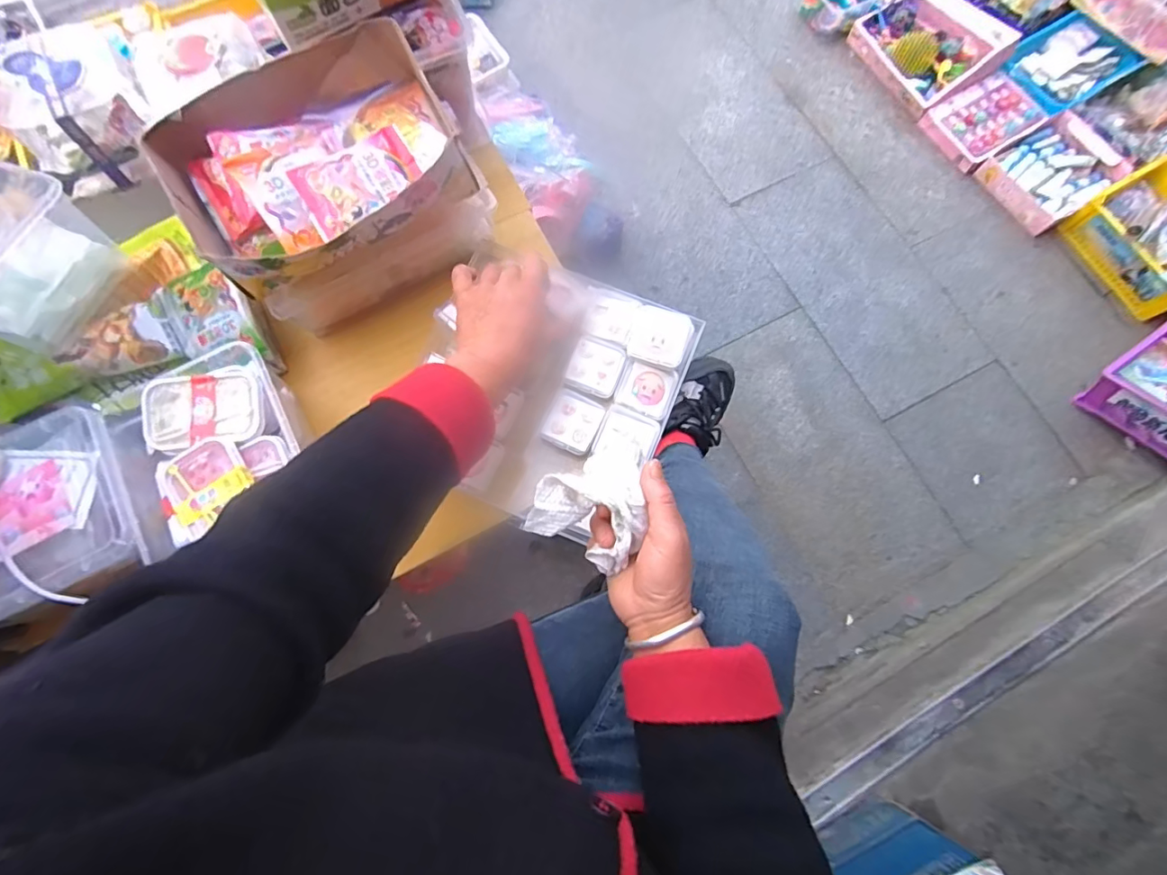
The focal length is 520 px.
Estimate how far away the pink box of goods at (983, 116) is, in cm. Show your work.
Opposite edges: (937, 147), (1025, 91)
Real size ≈ 24.6 cm
Size in pixels = sqrt((1025 - 937)^2 + (147 - 91)^2) = 104 px
Depth = focal length * real size / size in pixels = 520 * 24.6 / 104 = 123.0 cm
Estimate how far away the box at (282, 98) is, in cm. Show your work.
Opposite edges: (195, 246), (447, 109)
Real size ≈ 26.6 cm
Size in pixels = sqrt((447 - 195)^2 + (246 - 109)^2) = 287 px
Depth = focal length * real size / size in pixels = 520 * 26.6 / 287 = 48.2 cm
